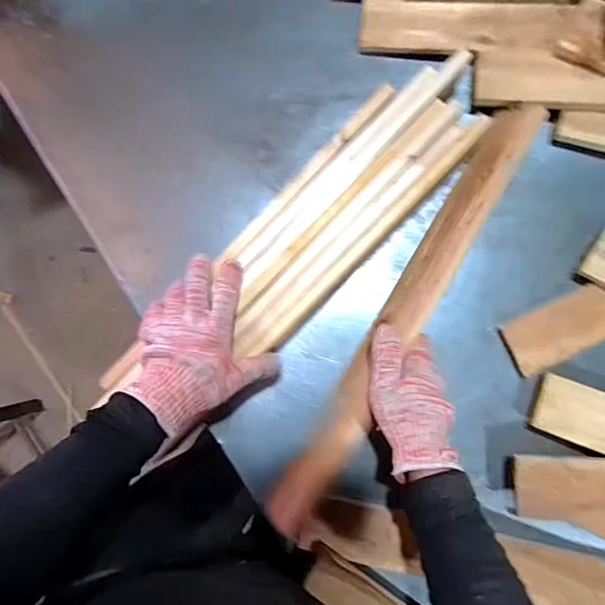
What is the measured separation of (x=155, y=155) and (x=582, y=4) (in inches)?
19.55

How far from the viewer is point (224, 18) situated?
53.4 centimetres

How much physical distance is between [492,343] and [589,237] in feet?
0.530

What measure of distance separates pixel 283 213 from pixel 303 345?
0.500 feet

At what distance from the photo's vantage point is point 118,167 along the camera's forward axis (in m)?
0.533

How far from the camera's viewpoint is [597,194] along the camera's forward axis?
49.8cm

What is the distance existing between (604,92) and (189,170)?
46.4cm

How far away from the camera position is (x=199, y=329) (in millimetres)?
428

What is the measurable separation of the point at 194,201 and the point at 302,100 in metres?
0.178

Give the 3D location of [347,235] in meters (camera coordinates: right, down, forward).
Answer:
(0.047, -0.070, 0.462)

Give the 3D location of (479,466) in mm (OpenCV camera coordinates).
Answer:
(195, 181, 487)

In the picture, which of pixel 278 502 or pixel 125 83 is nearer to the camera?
pixel 278 502

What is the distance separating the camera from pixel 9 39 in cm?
54.4

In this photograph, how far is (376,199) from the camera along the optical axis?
1.518 feet

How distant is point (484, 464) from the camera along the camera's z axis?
0.486m

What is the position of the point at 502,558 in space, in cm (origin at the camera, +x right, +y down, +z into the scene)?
(16.4, 20.9, 36.2)

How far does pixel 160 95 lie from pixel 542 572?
666 millimetres

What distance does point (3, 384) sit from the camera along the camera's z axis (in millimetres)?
1291

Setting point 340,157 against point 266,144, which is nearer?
point 340,157

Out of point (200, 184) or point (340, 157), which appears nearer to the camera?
point (340, 157)

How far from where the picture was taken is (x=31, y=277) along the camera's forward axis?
1.284 meters
